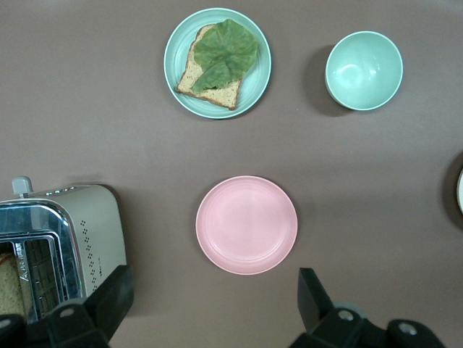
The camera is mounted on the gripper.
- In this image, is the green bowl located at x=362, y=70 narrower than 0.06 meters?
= Nope
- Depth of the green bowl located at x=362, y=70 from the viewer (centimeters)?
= 52.1
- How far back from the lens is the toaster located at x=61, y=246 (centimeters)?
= 39.6
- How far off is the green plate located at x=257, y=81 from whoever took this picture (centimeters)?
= 52.9
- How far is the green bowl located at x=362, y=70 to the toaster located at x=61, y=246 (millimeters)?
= 584
